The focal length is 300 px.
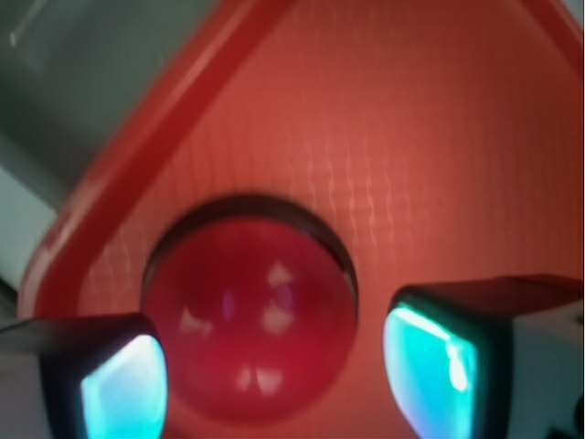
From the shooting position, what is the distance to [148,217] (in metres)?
0.123

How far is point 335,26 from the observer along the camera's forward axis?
0.118 meters

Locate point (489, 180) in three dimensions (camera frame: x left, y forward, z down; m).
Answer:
(-0.093, 0.128, -0.019)

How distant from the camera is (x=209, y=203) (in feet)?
0.392

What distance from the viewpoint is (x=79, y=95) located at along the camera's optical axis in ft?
0.396

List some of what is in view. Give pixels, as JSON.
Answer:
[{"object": "red button", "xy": [252, 315]}]

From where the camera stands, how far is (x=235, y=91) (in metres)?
0.119

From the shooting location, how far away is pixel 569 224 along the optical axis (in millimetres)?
132

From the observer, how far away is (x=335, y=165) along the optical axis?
124 mm

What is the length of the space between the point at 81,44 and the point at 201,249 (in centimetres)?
10.6

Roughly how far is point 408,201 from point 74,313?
15.1 centimetres

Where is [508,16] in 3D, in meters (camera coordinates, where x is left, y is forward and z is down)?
(-0.104, 0.120, -0.094)

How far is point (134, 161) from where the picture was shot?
107 millimetres

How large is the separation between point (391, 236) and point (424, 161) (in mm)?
35

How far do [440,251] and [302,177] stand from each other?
69mm
